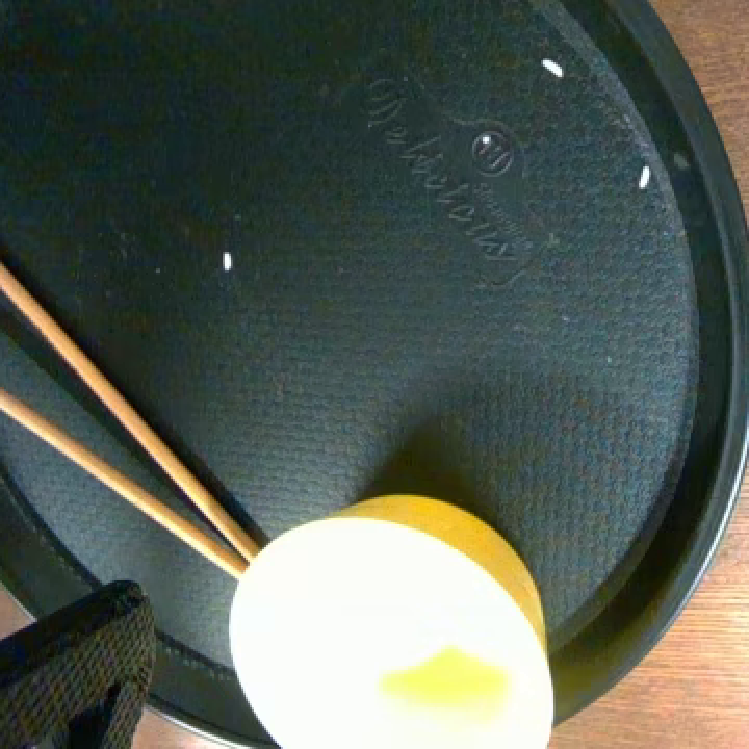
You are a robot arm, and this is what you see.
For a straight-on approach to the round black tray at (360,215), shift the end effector 39 mm left and 22 mm up.
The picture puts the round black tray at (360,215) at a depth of 240 mm.
